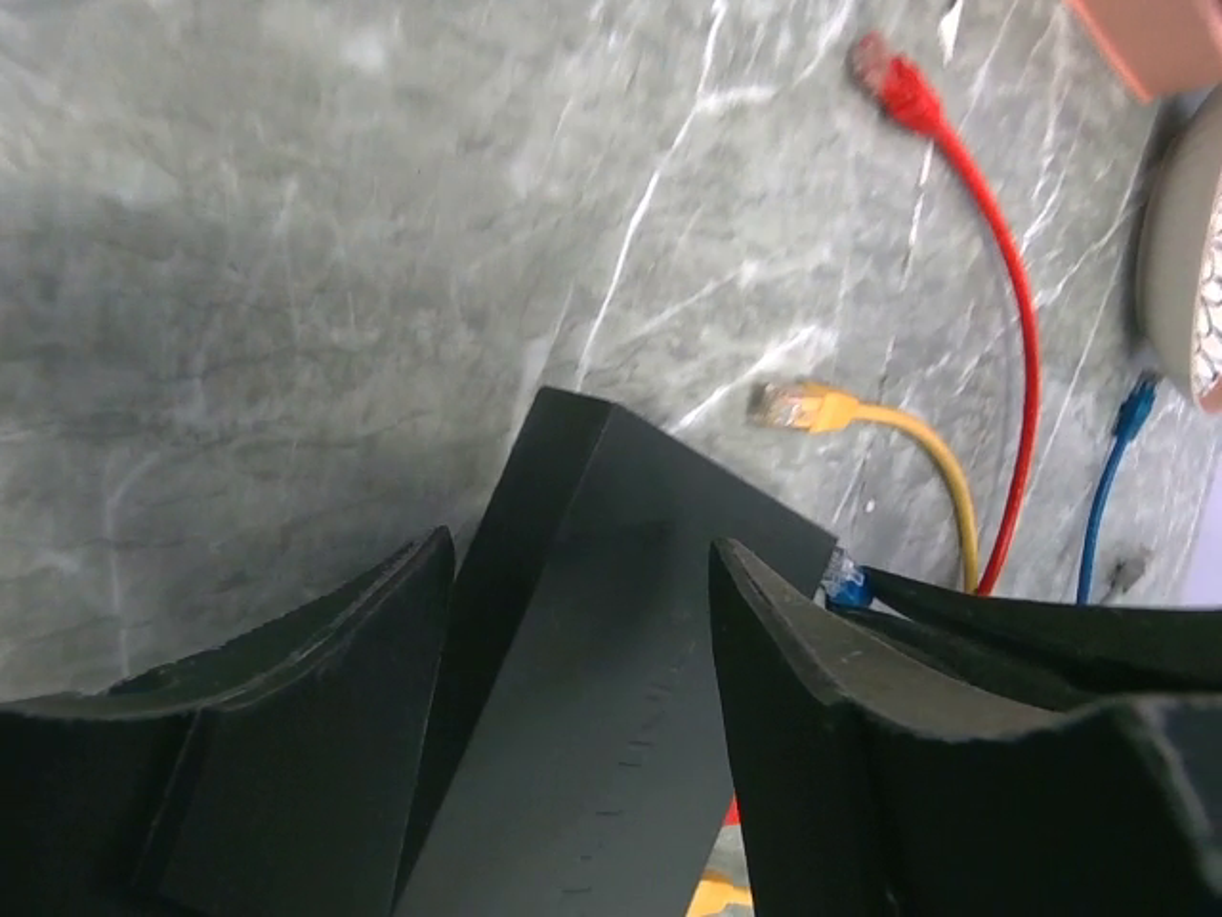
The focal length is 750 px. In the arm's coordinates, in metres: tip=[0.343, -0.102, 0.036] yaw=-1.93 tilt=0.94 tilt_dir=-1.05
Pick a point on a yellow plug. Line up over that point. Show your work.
Yellow plug: pixel (791, 405)
Spot straight below the gripper: (577, 551)
Error right in the image ≈ 0.088 m
Error up in the image ≈ 0.021 m
Image right, in the arm's axes = (cos(yaw), sin(yaw)) = (cos(-1.93), sin(-1.93)) = (-0.352, -0.936)
Image up, in the arm's axes = (-sin(yaw), cos(yaw)) = (0.936, -0.352)
Move = error right × image right + error up × image up = 0.088 × (-0.352, -0.936) + 0.021 × (0.936, -0.352) = (-0.011, -0.090) m
Target = tip + move = (0.343, -0.102) + (-0.011, -0.090) = (0.332, -0.192) m
Length of the move = √((-0.011)² + (-0.090)²) = 0.091 m
Lined up before the move (within 0.02 m)? 0.091 ≥ 0.02, so no
